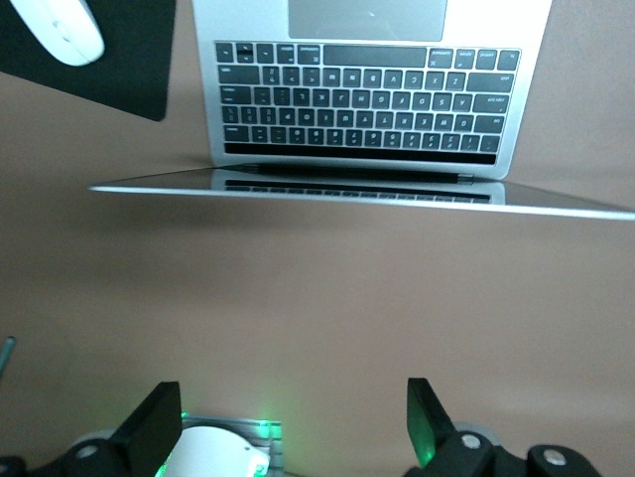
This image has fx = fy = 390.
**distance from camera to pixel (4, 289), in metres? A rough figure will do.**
Around 0.52 m.

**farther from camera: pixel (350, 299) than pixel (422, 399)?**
Yes.

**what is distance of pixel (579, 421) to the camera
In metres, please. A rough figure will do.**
Estimated at 0.54 m.

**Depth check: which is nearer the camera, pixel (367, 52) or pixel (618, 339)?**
Looks like pixel (367, 52).

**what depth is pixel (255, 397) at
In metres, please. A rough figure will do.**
Around 0.58 m.

